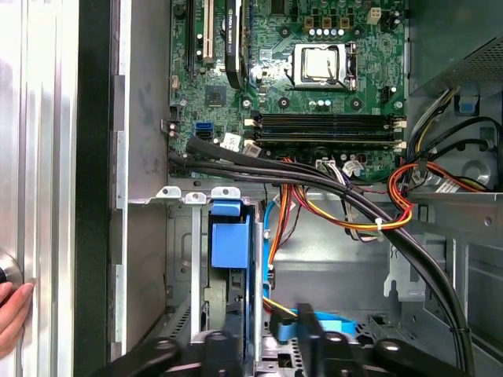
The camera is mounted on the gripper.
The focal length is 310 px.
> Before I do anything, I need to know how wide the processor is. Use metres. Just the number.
0.035
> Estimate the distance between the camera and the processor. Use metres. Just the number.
0.318
